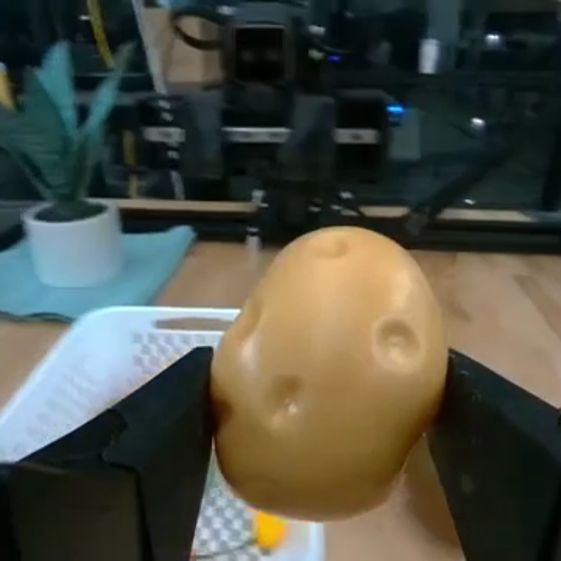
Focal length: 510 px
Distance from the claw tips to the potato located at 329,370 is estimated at 0.029 m.
